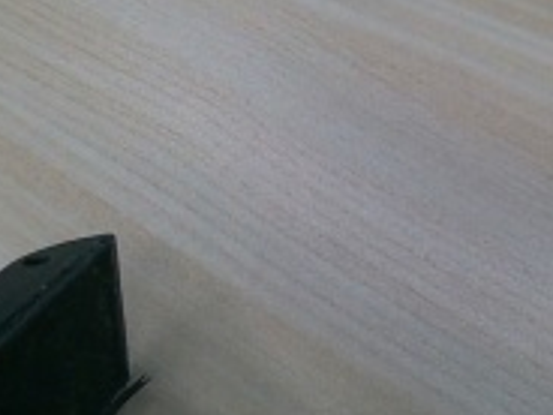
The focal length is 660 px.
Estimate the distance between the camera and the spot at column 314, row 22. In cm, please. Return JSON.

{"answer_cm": 13.0}

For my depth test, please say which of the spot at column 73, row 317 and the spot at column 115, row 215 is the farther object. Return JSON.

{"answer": "spot at column 115, row 215"}

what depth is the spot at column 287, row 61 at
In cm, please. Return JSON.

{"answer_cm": 12.7}

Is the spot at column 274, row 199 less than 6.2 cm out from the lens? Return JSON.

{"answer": false}

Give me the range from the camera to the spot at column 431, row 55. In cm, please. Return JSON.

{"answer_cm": 12.3}

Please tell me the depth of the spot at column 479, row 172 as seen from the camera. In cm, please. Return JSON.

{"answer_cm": 11.0}

